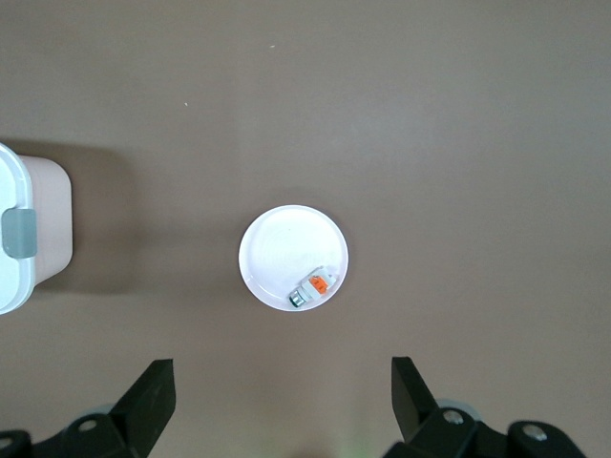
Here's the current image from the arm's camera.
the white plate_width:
7.3 in
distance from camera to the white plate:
24.8 in
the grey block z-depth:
24.6 in
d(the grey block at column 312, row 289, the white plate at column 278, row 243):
3.8 in
